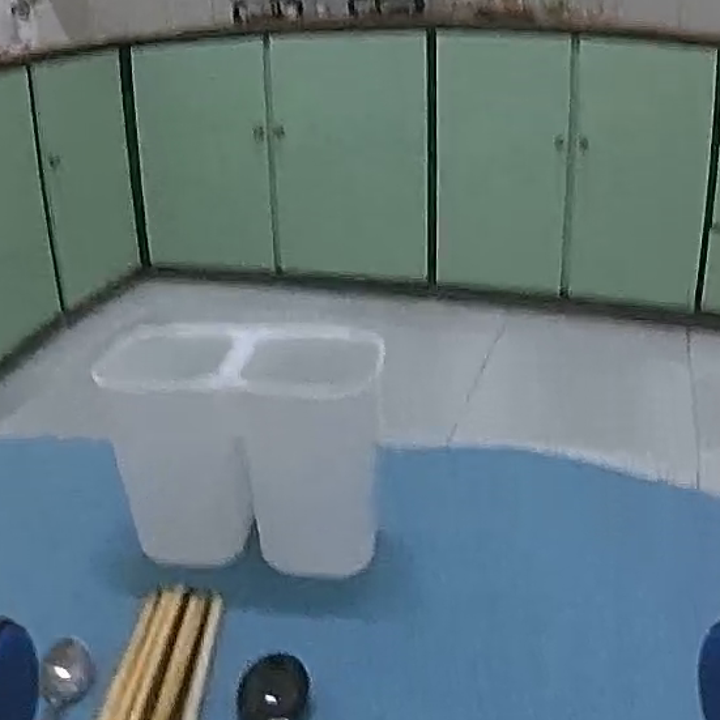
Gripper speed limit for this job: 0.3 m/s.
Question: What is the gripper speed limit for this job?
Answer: The gripper speed limit is 0.3 m/s.

Question: width of the translucent white two-compartment holder at [248, 463]?
Answer: 146 millimetres.

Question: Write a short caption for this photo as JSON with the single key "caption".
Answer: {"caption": "A translucent white holder on a blue mat, with wooden sticks and utensils in front of it"}

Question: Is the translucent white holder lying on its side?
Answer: No, the holder is standing upright.

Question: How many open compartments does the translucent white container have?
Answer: Two compartments

